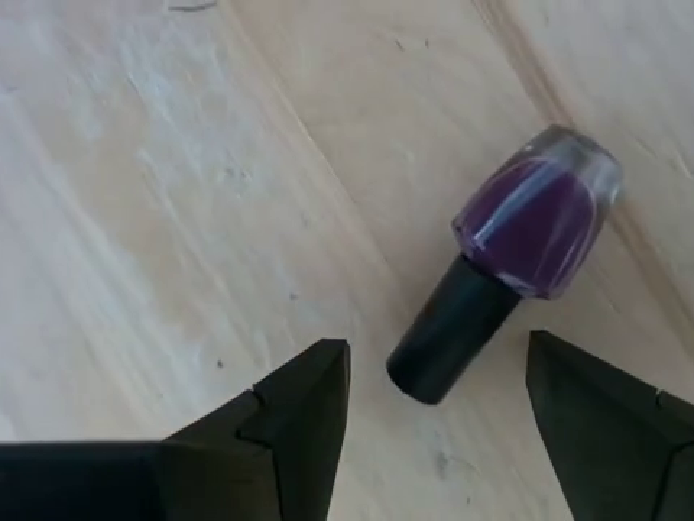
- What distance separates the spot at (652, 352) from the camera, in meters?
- Estimated at 0.10 meters.
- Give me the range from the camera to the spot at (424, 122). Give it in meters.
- Maybe 0.11 meters.
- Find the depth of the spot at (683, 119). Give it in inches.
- Approximately 3 inches.
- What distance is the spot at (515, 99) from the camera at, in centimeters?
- 10 centimeters.
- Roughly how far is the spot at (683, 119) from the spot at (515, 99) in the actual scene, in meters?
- It comes to 0.03 meters.
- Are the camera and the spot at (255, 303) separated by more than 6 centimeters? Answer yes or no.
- yes
